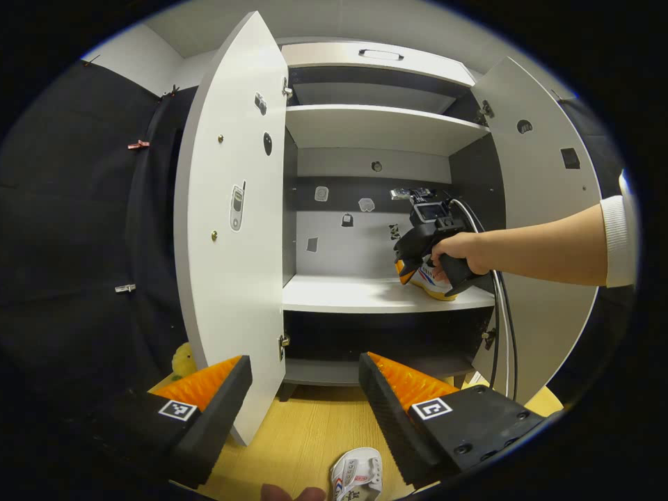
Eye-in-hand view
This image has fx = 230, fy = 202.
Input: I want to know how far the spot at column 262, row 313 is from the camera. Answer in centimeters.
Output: Roughly 29.1 centimeters.
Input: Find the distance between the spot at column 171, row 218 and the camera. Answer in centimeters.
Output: Roughly 71.1 centimeters.
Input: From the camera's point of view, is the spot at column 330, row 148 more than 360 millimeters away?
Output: Yes.
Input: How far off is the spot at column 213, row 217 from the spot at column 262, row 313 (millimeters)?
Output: Roughly 186 millimeters.
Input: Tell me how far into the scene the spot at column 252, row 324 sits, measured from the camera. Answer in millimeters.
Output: Roughly 253 millimeters.
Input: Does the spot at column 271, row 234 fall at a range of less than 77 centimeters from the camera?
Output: Yes.
